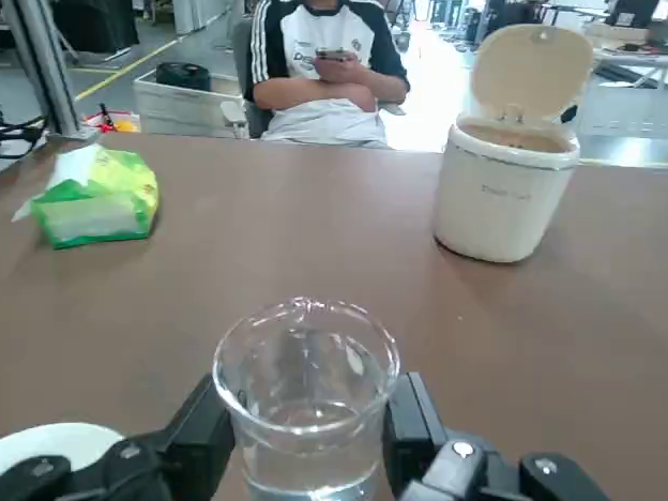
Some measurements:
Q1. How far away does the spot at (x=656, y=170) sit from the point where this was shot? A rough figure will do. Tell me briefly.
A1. It's 0.74 m away.

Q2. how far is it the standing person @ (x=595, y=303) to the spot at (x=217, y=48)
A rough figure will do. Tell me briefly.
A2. I can't find the standing person in this picture.

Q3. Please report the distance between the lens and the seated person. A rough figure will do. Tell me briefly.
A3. Its depth is about 1.16 m.

